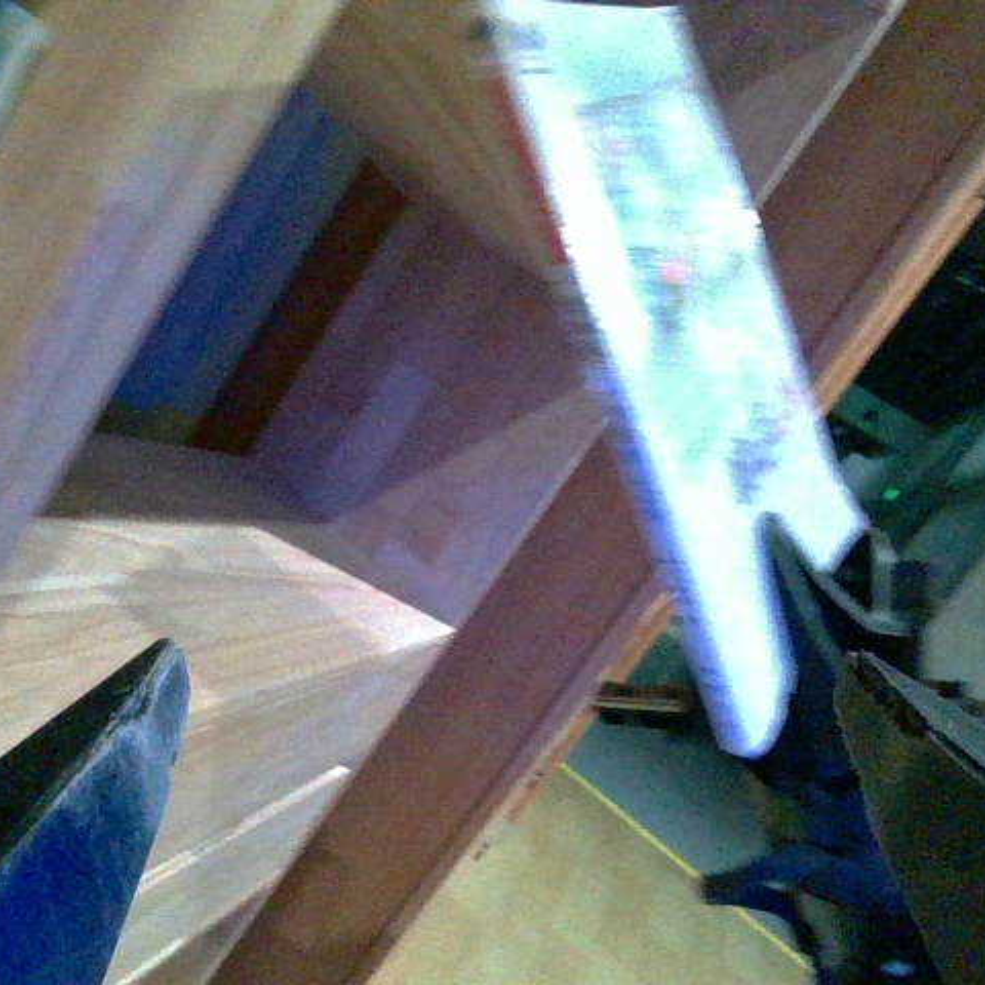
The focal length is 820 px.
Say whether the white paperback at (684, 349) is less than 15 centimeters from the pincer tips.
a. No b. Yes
a
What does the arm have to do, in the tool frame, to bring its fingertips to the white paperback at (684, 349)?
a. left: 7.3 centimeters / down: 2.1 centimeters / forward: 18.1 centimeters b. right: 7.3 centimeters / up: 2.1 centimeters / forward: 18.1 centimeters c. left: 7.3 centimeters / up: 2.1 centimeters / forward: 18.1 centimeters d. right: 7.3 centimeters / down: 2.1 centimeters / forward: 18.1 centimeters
d
